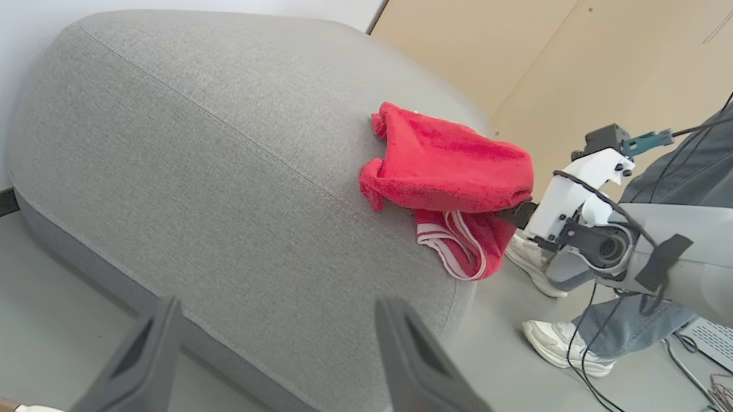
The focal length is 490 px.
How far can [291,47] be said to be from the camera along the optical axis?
703 millimetres

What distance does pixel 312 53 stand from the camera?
0.722 metres

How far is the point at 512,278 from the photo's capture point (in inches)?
56.01

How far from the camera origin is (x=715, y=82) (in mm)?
1729

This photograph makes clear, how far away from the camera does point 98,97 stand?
19.05 inches

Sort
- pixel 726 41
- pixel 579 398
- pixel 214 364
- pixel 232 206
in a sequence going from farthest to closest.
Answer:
pixel 726 41
pixel 579 398
pixel 214 364
pixel 232 206

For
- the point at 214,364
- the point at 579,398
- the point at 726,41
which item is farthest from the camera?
the point at 726,41

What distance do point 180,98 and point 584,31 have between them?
1627 mm

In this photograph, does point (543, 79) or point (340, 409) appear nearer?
point (340, 409)

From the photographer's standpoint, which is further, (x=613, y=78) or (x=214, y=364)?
(x=613, y=78)

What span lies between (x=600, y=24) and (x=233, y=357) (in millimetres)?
1689

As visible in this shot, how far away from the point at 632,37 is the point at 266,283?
168.4cm

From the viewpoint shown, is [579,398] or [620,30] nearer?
[579,398]

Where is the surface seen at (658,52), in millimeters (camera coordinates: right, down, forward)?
(916, -484, 1739)

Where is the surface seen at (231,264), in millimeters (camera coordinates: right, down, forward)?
(-139, 60, 489)

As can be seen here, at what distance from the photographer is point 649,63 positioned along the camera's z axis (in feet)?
5.756

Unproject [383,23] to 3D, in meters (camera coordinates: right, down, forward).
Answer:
(0.053, -0.671, 1.895)

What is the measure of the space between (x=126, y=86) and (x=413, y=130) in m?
0.306

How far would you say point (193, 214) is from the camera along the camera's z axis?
48.4 cm

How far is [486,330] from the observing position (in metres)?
1.112

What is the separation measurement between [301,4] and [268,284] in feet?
3.002

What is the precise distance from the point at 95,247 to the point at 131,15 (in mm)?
274

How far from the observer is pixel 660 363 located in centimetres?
149.2
